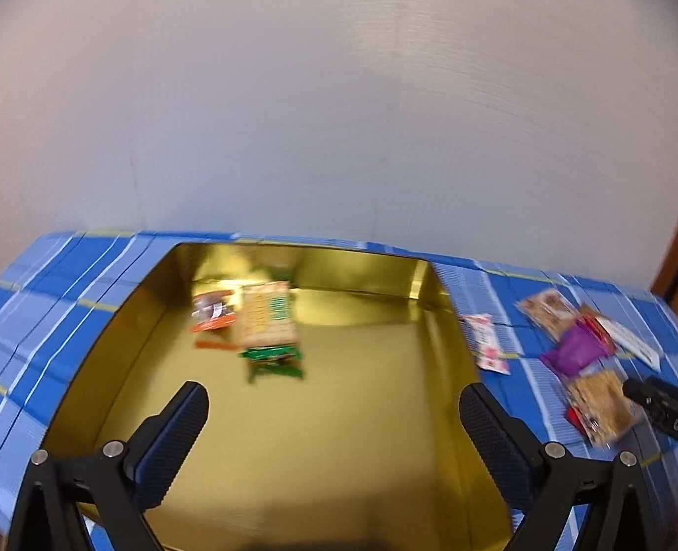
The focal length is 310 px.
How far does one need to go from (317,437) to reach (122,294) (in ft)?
0.887

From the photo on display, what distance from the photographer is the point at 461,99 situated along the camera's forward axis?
33.5 cm

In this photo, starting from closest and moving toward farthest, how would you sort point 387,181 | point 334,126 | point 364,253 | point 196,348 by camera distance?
point 196,348 → point 364,253 → point 334,126 → point 387,181

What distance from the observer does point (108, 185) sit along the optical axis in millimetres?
393

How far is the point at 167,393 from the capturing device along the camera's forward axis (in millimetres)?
197

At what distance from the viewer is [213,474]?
15.1 centimetres

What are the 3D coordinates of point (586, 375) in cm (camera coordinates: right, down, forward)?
(23.2, 8.9, 20.2)

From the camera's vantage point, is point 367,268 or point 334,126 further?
point 334,126

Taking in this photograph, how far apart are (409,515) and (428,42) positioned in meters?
0.482

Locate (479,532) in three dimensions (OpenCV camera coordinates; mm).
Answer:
(88, 155, 120)

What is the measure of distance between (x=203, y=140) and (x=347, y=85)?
8.31 inches

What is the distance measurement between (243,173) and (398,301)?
27.5 centimetres

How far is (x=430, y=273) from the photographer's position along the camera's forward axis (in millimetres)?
296

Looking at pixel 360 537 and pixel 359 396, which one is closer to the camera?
pixel 360 537

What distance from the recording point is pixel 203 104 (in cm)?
34.2

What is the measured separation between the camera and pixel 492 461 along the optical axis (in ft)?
0.231

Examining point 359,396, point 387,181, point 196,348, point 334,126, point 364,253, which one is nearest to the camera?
point 359,396

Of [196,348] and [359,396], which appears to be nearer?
[359,396]

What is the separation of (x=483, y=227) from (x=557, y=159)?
6.98 inches

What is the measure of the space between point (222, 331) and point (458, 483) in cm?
23.2

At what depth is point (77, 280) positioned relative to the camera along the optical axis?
0.295m

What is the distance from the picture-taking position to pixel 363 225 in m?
0.442

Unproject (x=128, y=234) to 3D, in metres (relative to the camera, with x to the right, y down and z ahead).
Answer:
(-0.332, -0.070, 0.397)
